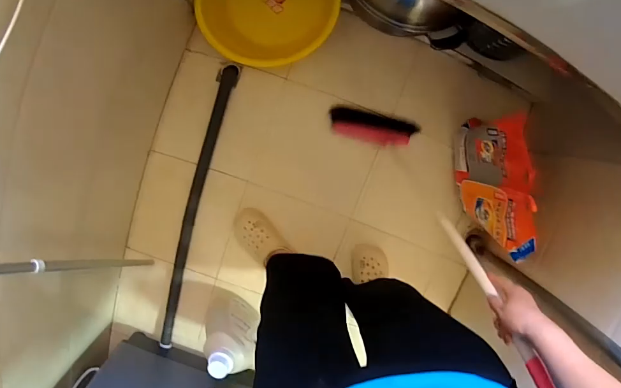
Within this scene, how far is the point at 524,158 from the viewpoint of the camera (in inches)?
28.57

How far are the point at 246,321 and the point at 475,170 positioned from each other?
28.19 inches

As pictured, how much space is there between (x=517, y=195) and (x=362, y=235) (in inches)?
17.67

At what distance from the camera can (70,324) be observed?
83.3cm

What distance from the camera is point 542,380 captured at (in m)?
0.389

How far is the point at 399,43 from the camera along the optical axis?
104.0cm

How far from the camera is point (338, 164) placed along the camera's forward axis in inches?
42.11

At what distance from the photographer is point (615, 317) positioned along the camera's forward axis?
1.663ft

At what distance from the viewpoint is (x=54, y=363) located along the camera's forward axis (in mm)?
723

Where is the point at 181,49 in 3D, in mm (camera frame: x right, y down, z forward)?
(-349, -419, 1010)

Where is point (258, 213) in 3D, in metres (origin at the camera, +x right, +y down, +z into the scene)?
(-0.142, 0.053, 1.065)

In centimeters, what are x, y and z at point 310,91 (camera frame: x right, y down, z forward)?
(0.2, -28.3, 105.9)

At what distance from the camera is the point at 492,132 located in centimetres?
85.7

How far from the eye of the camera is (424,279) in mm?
1088
